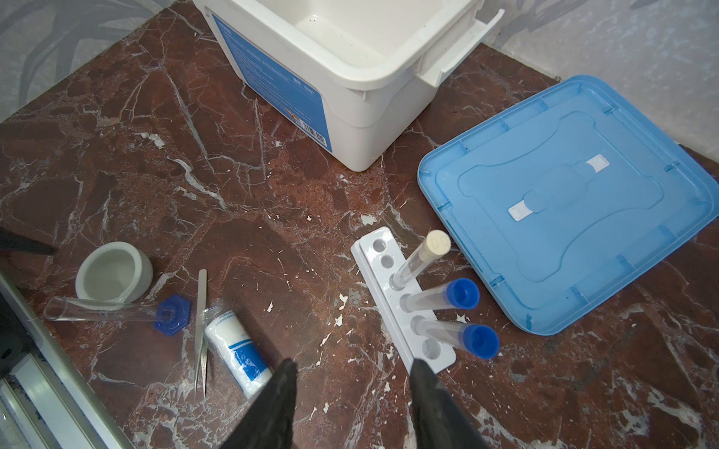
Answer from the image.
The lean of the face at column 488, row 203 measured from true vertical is 89°.
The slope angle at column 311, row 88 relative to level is 84°.
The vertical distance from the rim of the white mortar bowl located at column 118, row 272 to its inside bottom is 2.5 cm.
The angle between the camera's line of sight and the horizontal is 70°.
